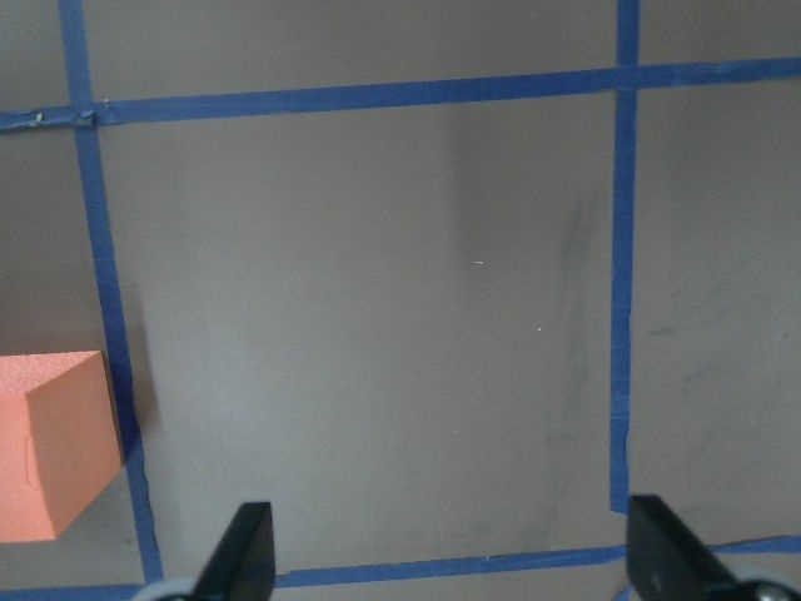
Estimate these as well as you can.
Input: distance from camera to the orange block?
Output: approximately 9.7 inches
Input: left/right distance from the fingertips to the orange block
Output: left 6.2 inches
